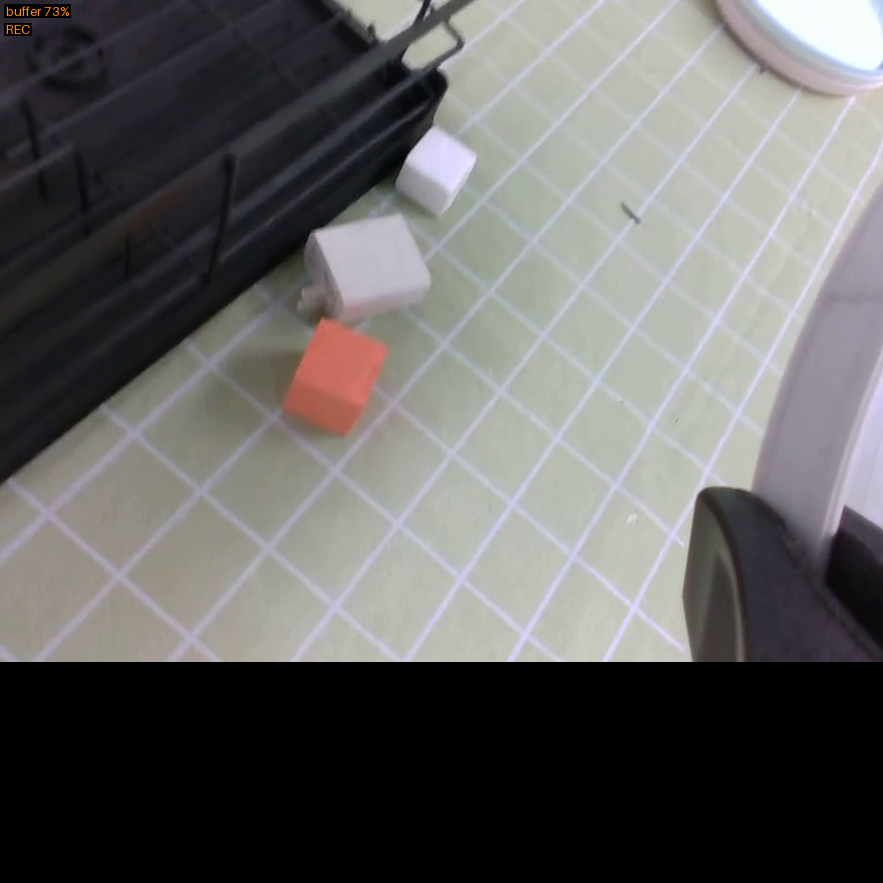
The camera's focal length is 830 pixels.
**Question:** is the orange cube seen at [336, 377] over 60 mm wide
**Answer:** no

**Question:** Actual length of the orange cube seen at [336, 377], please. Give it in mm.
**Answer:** 51

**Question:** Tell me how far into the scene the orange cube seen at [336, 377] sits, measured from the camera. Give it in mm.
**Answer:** 392

